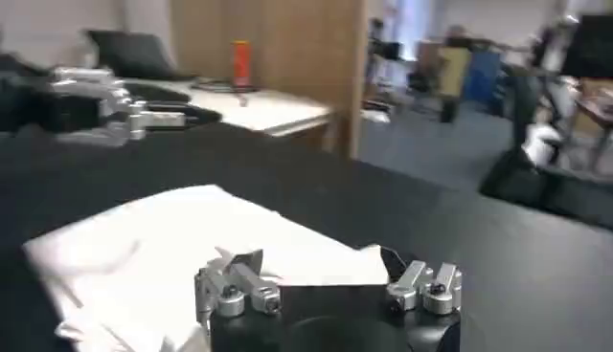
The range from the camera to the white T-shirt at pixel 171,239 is 34cm.
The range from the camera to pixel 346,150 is 128cm.
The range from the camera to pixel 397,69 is 647cm.
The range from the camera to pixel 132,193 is 47cm.
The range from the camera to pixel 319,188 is 54cm.
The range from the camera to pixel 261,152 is 68cm.
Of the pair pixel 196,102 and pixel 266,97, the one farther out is pixel 266,97.
